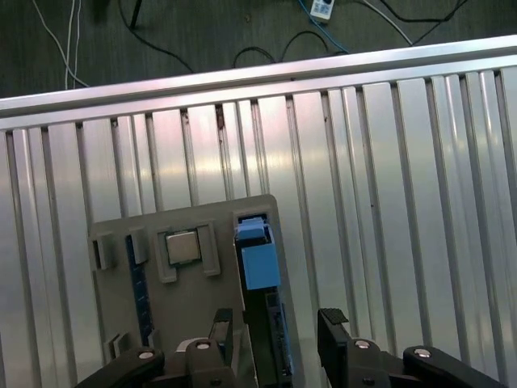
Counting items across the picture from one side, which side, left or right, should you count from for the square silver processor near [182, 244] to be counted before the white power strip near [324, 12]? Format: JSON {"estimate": "left"}
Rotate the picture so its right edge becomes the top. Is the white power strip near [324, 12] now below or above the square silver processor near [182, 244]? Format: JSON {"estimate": "above"}
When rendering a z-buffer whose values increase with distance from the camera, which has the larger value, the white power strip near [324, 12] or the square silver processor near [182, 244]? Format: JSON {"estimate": "the white power strip"}
